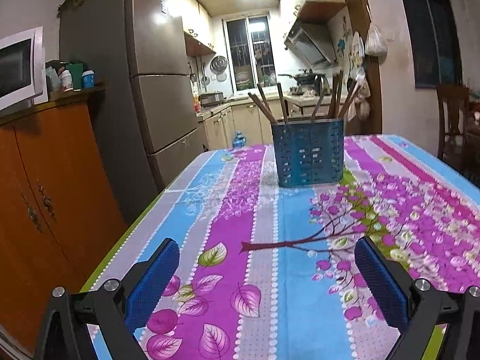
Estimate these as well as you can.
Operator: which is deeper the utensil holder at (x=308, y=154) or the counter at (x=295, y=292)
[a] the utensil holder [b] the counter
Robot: [a] the utensil holder
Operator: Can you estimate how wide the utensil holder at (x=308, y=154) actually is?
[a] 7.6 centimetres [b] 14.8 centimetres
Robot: [b] 14.8 centimetres
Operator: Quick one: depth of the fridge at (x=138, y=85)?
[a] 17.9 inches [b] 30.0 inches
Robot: [b] 30.0 inches
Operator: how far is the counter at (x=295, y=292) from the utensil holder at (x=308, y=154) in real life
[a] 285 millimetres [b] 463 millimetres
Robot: [a] 285 millimetres
